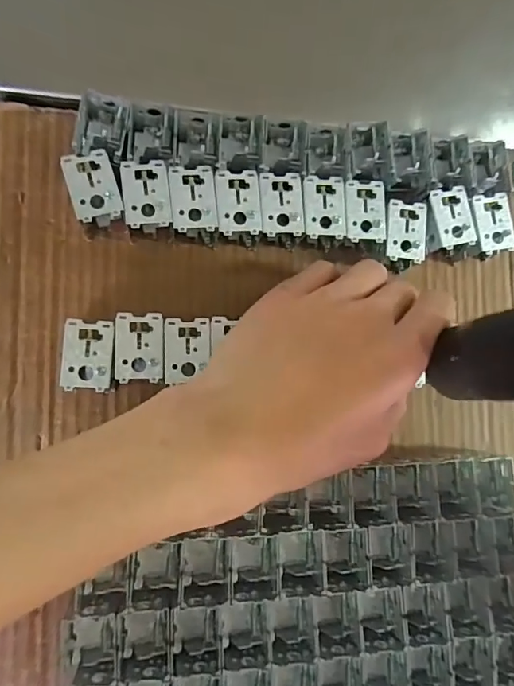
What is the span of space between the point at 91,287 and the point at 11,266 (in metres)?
0.041

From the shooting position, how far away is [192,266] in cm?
26.2

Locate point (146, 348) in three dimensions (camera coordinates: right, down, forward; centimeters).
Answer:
(-5.3, 0.2, 22.5)

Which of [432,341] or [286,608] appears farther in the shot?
[286,608]

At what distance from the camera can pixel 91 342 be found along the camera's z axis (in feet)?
0.722

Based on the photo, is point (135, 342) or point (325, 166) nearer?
point (135, 342)

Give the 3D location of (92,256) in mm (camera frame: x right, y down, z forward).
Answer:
(-88, -46, 252)

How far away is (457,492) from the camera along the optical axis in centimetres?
25.8

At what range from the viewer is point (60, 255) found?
0.248 m

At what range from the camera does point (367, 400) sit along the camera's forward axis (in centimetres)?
19.7

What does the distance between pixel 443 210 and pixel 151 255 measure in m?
0.161

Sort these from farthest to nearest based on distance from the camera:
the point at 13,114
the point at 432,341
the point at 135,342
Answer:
the point at 13,114, the point at 135,342, the point at 432,341

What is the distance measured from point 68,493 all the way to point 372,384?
0.123m

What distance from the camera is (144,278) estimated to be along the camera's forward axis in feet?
0.840

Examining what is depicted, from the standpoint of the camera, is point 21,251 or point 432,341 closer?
point 432,341

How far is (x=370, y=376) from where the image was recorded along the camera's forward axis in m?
0.194

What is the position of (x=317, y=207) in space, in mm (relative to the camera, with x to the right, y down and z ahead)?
(32, -71, 246)

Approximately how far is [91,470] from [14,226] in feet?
0.474

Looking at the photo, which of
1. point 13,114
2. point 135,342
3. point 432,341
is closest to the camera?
point 432,341

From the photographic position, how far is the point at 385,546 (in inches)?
9.96

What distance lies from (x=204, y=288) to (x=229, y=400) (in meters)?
0.092

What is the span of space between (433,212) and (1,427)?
253mm

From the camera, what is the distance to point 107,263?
25.3 centimetres
